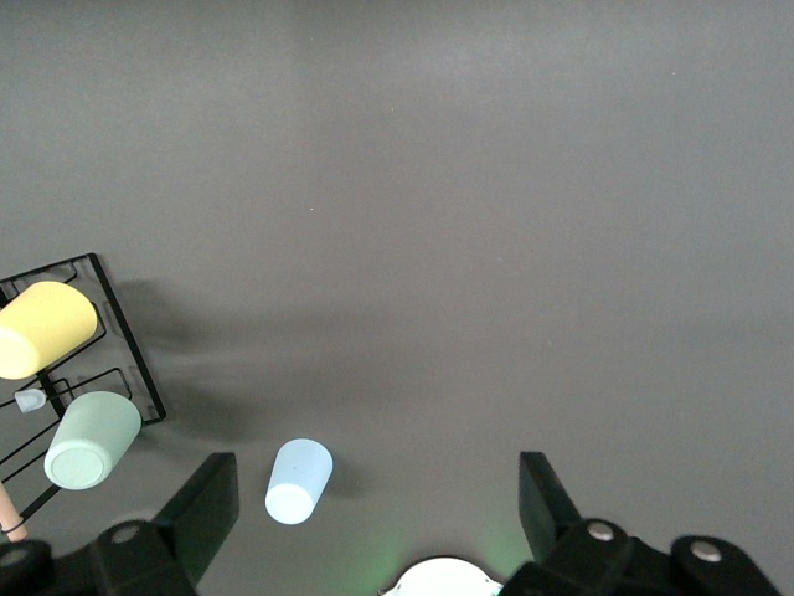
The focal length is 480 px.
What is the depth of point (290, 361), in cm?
60.3
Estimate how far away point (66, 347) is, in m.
0.491
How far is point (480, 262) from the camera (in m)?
0.560
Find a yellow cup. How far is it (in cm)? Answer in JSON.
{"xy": [51, 317], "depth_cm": 47.5}
